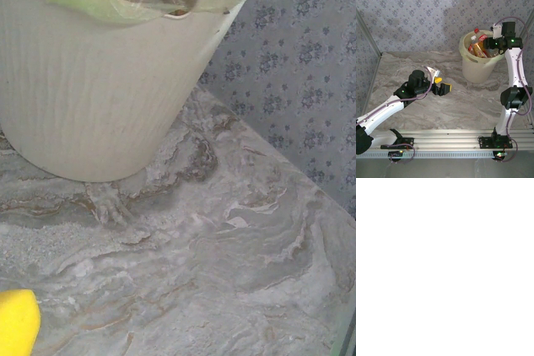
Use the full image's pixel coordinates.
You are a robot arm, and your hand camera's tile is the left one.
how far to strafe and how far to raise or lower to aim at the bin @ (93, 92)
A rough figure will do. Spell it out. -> left: ten centimetres, up: two centimetres
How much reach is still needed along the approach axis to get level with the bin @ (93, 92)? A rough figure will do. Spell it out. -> twenty-five centimetres
